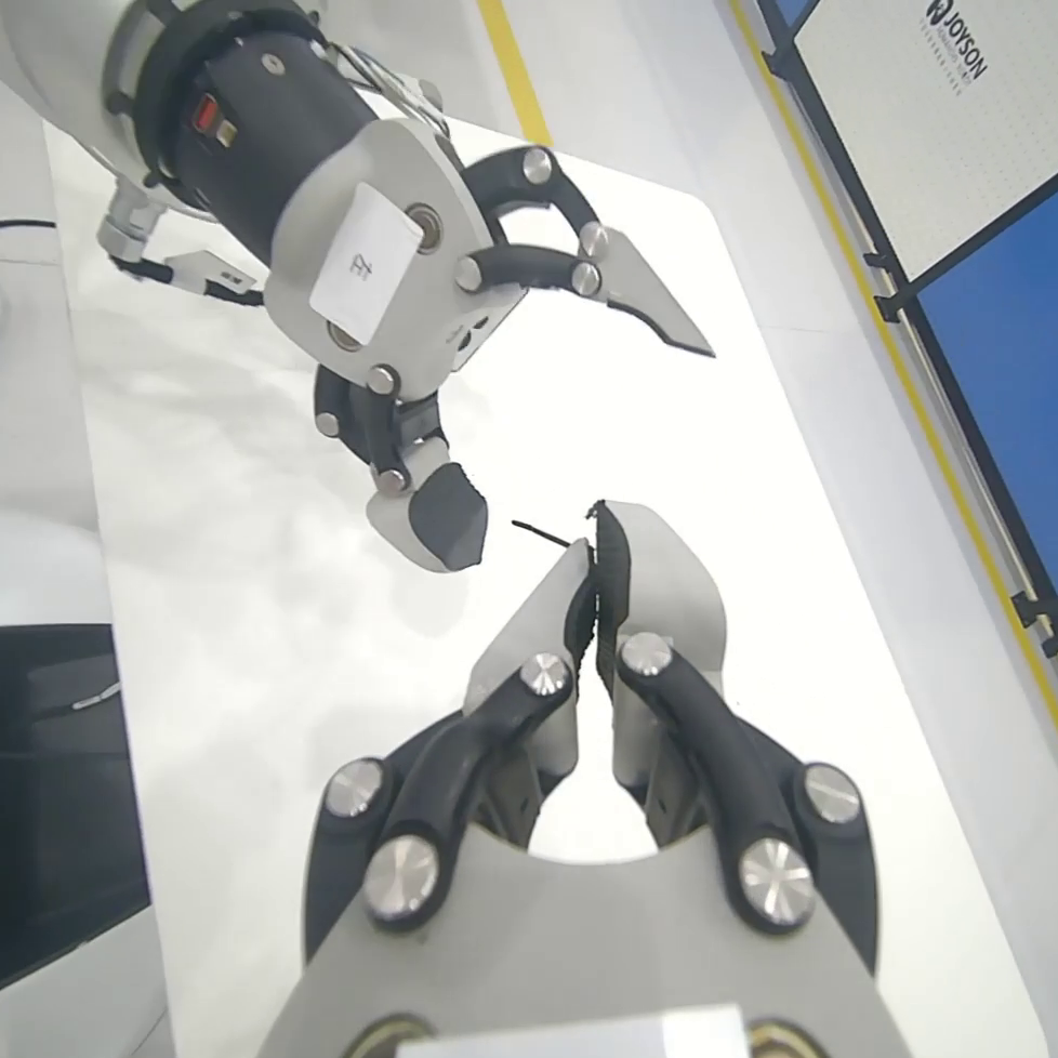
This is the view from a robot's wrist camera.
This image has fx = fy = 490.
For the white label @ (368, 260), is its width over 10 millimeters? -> yes
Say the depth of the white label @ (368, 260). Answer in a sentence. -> I'd say 138 millimeters.
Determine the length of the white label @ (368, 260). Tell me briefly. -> Looks like 38 millimeters.
